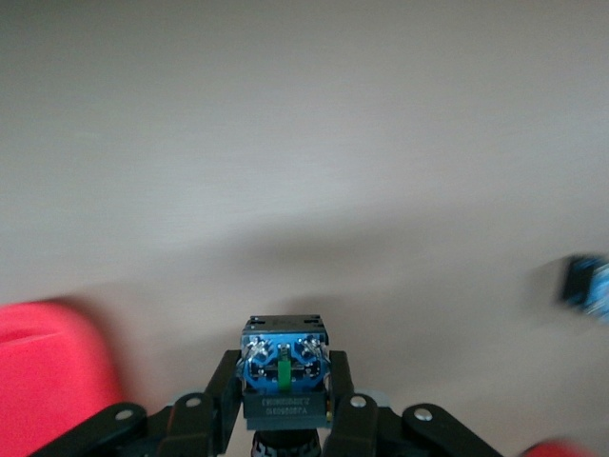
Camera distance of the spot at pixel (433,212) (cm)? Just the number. 23.5
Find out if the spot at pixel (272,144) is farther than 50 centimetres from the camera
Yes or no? no
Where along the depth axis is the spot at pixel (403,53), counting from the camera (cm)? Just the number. 23.1
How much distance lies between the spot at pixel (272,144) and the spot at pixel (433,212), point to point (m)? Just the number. 0.110
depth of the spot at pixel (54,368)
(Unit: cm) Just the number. 22.6
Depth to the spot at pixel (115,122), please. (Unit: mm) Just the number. 225
